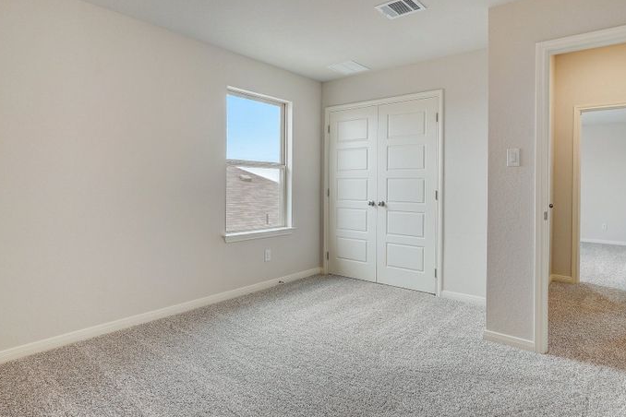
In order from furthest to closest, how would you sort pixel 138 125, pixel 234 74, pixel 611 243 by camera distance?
pixel 611 243
pixel 234 74
pixel 138 125

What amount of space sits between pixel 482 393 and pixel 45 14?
12.0 ft

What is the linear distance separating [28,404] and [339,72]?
3826 mm

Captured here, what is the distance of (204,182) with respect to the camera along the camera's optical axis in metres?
3.69

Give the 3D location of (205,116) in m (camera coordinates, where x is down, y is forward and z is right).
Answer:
(-0.87, 3.66, -1.00)

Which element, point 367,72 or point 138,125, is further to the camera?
point 367,72

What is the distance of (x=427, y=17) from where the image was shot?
9.39 feet

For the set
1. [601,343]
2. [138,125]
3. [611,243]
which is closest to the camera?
[601,343]

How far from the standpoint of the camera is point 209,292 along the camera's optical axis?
3.79 metres

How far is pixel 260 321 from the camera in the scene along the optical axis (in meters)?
3.29

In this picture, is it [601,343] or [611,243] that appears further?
[611,243]

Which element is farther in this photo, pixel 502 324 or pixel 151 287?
pixel 151 287

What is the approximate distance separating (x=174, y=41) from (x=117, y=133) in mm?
967

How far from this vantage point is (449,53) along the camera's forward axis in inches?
144

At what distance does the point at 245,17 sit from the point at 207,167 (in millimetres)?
1397

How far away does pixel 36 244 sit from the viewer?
2.77 m

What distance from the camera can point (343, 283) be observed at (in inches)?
176

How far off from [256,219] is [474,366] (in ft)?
8.65

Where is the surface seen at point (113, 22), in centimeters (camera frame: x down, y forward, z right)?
(-144, 302, -153)

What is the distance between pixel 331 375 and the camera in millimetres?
2350

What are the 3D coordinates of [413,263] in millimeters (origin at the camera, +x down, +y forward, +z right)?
(597, 4165, 1109)

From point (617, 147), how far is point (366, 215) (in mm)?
5906

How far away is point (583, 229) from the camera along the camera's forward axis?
7358 millimetres
